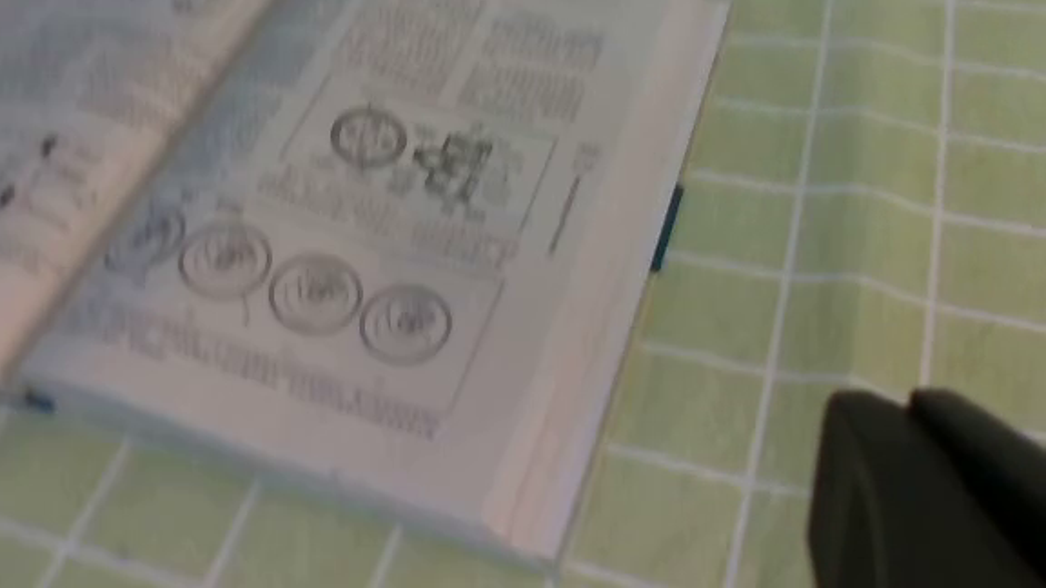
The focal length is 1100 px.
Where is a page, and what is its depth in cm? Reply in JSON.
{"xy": [329, 296], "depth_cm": 38.9}
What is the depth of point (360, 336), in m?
0.379
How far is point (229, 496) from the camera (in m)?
0.365
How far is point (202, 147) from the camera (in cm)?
42.8
